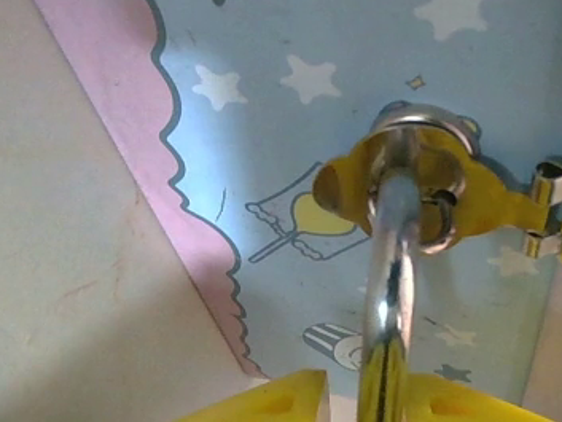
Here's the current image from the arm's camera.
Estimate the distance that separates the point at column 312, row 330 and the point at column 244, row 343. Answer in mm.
roughly 20 millimetres
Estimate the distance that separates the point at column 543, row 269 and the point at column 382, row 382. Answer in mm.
roughly 25 millimetres
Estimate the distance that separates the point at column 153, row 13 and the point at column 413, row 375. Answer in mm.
roughly 58 millimetres
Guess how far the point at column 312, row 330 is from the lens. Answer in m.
The depth is 0.112 metres.
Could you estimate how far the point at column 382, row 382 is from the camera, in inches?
2.7 inches or so.
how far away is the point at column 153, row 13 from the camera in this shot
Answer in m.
It's 0.062 metres away.
